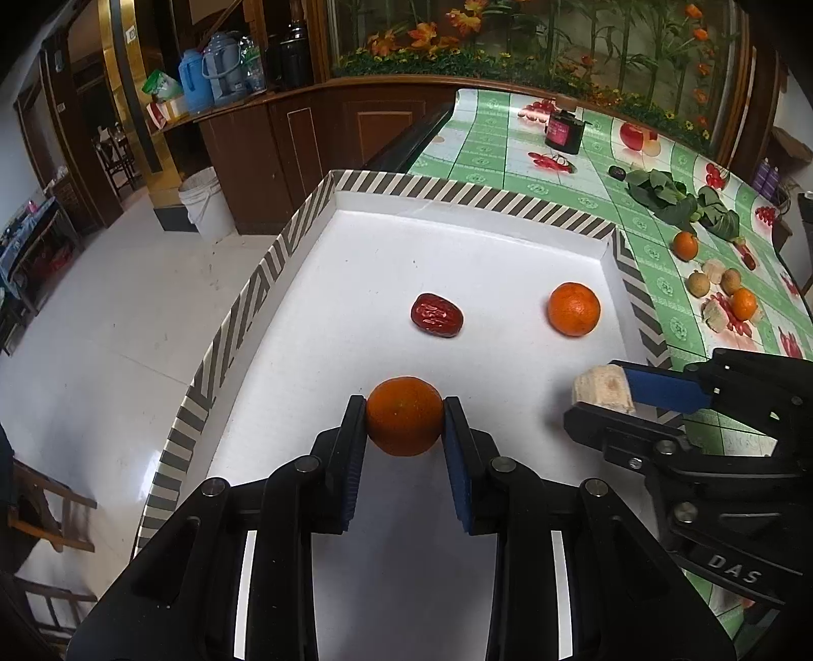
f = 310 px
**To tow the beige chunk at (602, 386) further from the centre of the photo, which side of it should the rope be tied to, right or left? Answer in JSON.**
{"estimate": "right"}

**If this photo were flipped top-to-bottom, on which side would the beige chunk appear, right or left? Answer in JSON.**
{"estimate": "right"}

